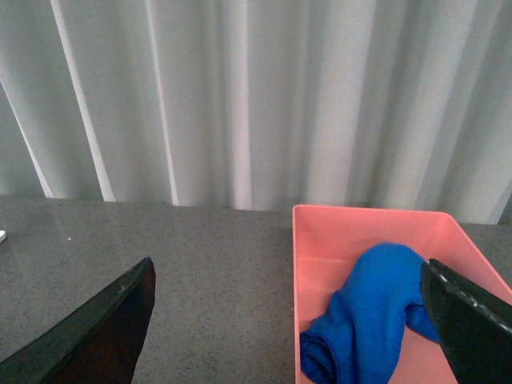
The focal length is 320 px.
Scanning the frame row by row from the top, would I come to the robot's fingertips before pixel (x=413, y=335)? Yes.
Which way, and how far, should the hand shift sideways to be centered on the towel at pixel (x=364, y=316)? Something like 11.9 centimeters right.
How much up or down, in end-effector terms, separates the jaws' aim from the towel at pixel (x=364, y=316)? Target offset 24.2 centimeters down.
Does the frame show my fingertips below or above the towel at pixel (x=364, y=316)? In the frame, the fingertips are above the towel at pixel (x=364, y=316).
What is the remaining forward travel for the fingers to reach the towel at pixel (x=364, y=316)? 17.8 centimeters from the fingertips.
